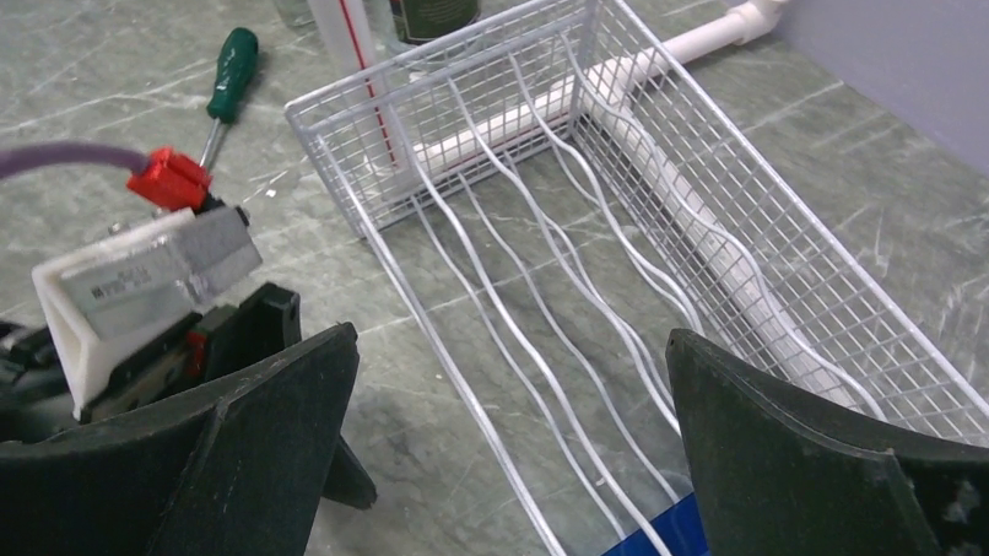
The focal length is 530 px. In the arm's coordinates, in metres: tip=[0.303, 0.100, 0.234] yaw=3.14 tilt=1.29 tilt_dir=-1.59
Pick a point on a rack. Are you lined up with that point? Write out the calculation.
Rack: pixel (589, 223)
Going straight down, the gripper lands at: (506, 437)
Gap right in the image ≈ 0.064 m
Gap up in the image ≈ 0.163 m
Image right, in the arm's axes = (cos(yaw), sin(yaw)) = (cos(3.14), sin(3.14)) = (-1.000, 0.002)
Image up, in the arm's axes = (-sin(yaw), cos(yaw)) = (-0.002, -1.000)
Move = gap right × image right + gap up × image up = 0.064 × (-1.000, 0.002) + 0.163 × (-0.002, -1.000) = (-0.064, -0.163) m
Target = tip + move = (0.303, 0.100) + (-0.064, -0.163) = (0.239, -0.063) m
Length of the move = √((-0.064)² + (-0.163)²) = 0.175 m
Lined up (within 0.02 m)? 0.175 ≥ 0.02, so no
